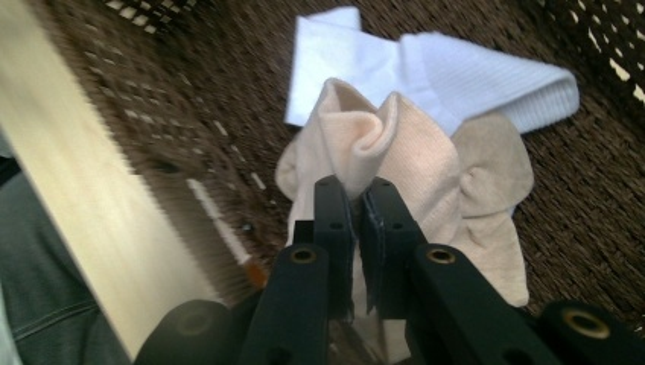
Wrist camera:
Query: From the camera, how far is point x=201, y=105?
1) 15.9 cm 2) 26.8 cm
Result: 2
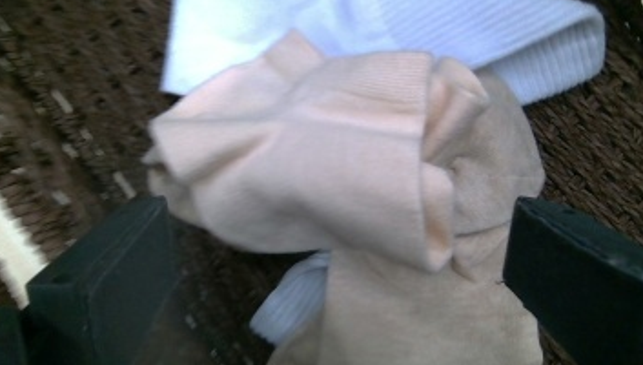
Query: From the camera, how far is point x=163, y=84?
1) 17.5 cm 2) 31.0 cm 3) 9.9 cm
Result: 1
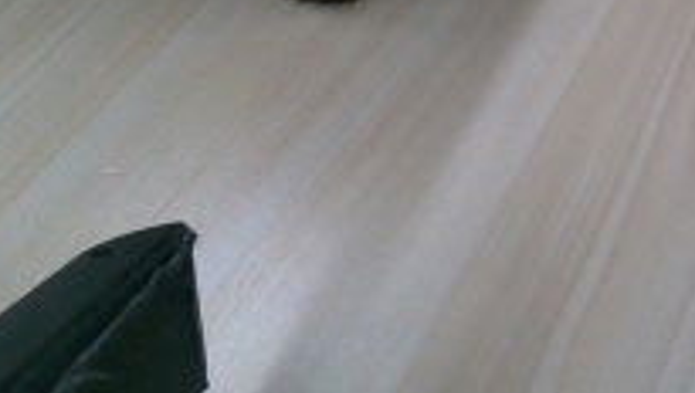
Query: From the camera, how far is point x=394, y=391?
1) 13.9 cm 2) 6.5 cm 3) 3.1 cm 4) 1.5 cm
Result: 1
